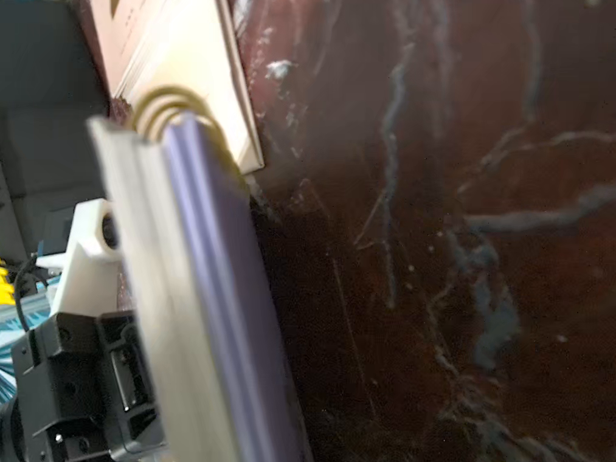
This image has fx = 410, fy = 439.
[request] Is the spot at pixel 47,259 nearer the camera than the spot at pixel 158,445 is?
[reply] no
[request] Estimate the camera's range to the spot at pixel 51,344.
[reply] approx. 174 millimetres
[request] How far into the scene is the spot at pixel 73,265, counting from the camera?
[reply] approx. 217 millimetres
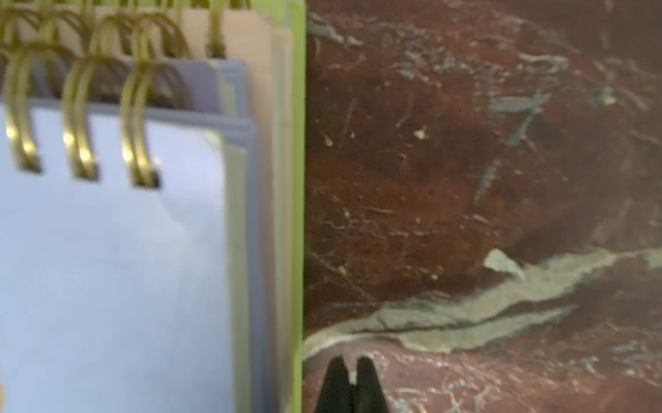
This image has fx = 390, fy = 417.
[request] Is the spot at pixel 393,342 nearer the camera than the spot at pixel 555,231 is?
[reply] no
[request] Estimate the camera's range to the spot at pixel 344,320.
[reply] approx. 118 millimetres
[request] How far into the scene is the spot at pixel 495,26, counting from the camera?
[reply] approx. 83 millimetres
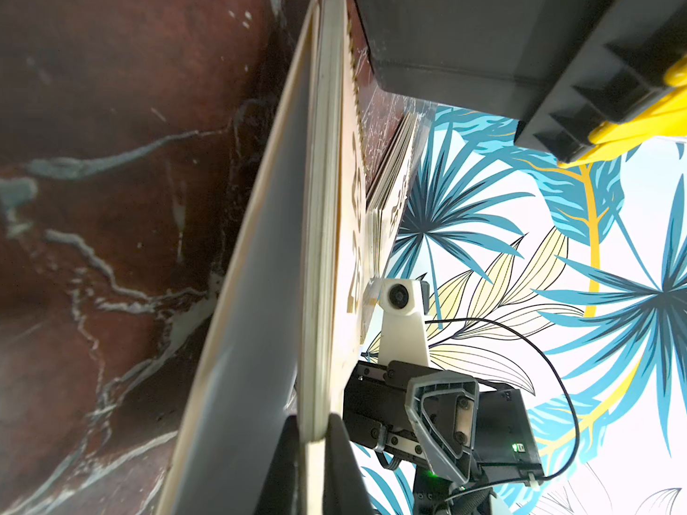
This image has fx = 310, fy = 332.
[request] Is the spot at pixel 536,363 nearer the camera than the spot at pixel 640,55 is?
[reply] no
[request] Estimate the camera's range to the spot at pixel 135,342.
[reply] approx. 97 millimetres
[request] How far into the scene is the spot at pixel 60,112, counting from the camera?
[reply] approx. 59 millimetres
